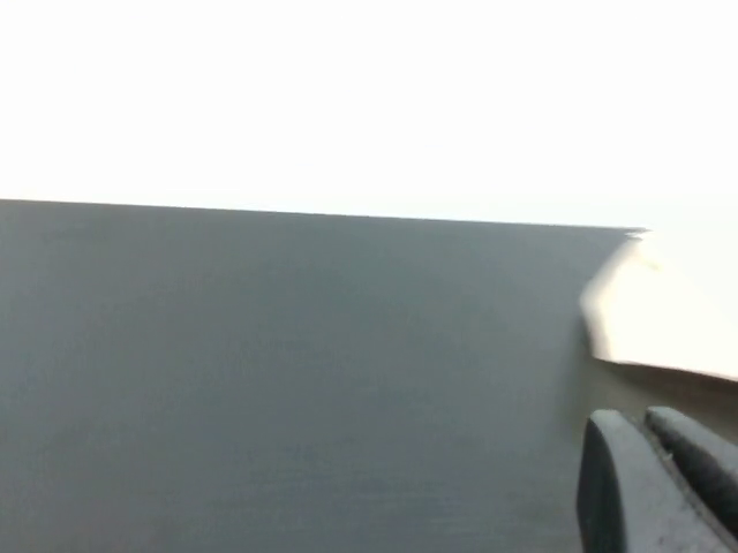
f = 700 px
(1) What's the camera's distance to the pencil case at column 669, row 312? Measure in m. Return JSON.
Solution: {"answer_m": 0.49}
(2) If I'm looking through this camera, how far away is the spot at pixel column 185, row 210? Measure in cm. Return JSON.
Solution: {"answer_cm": 51}
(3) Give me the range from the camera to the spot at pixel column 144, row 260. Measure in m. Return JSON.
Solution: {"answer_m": 0.45}
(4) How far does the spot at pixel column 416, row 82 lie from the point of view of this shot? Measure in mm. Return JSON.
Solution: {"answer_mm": 523}
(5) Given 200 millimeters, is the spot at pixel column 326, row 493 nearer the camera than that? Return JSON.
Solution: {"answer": false}
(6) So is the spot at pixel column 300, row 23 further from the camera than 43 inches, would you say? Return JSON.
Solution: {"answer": false}
